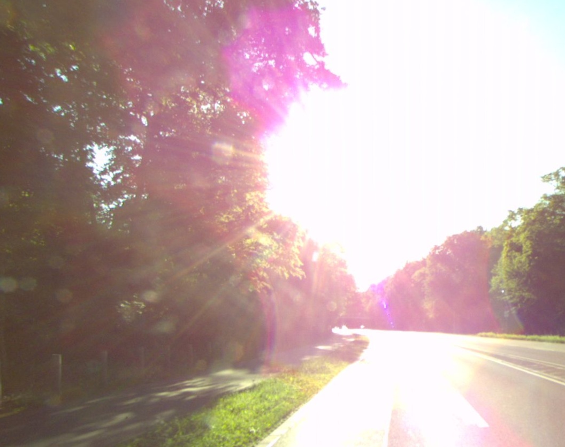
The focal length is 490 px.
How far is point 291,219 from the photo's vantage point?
2404 cm

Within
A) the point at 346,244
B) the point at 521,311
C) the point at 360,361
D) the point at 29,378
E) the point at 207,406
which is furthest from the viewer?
the point at 346,244

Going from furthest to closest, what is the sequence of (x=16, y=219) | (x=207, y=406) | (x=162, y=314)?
(x=162, y=314) > (x=16, y=219) > (x=207, y=406)

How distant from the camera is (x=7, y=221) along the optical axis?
32.8 ft

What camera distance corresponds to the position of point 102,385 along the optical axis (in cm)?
1265

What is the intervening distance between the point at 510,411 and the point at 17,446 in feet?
25.2

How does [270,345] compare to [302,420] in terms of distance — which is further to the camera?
[270,345]

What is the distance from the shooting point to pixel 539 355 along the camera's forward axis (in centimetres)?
1904

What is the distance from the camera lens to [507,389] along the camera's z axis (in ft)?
33.4

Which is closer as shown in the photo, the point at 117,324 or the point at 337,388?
the point at 337,388

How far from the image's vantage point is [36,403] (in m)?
11.0

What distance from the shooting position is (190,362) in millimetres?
20556

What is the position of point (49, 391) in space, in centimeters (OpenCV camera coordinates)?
(-472, 357, 1108)

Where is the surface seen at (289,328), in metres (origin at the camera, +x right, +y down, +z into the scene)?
(0.82, 9.66, 45.25)

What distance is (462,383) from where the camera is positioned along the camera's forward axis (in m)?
11.6

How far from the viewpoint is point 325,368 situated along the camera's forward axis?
17.4 m

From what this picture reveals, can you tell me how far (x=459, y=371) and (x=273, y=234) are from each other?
43.8 ft

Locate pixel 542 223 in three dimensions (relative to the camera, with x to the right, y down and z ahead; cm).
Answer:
(2779, -51, 4874)

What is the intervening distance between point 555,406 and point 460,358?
11890 millimetres

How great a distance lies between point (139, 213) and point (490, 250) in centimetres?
6106

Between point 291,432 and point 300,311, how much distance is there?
37682 mm

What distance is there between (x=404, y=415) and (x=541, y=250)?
43633 millimetres

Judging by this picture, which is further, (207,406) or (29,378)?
(29,378)
